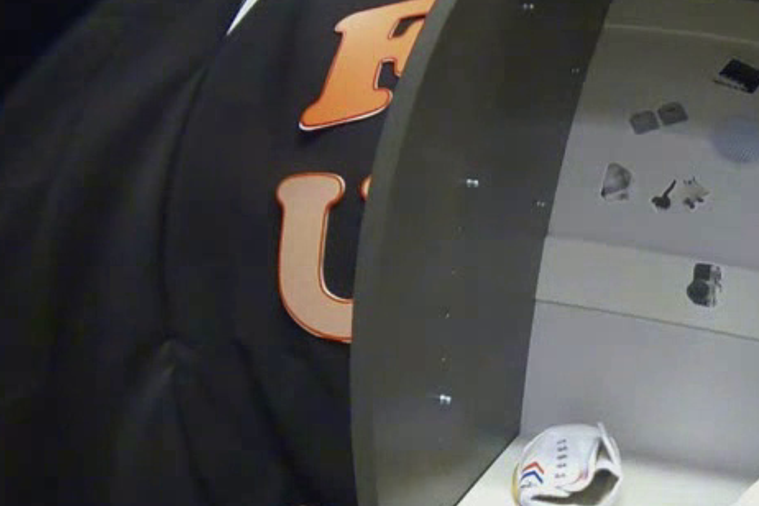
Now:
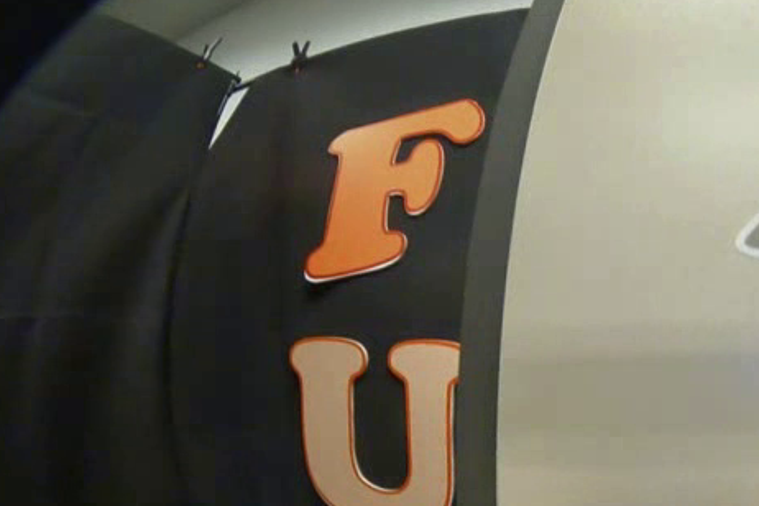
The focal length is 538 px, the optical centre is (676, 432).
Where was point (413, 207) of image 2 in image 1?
[399, 70]
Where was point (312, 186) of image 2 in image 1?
[316, 57]
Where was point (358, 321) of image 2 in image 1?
[340, 159]
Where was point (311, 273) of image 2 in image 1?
[305, 123]
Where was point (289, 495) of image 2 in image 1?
[260, 314]
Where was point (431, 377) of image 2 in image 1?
hidden
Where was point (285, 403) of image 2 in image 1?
[267, 230]
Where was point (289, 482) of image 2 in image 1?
[261, 300]
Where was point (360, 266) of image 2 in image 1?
[348, 116]
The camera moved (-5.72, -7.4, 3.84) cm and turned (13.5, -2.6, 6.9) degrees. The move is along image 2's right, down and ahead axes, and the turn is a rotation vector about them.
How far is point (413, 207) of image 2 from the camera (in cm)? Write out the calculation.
Same point in image 1: (399, 70)
Lens distortion: too large to triangulate
Depth by eye ~ 59.1 cm
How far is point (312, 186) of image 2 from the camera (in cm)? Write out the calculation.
Same point in image 1: (316, 57)
Lens distortion: too large to triangulate
Depth by eye ~ 58.9 cm
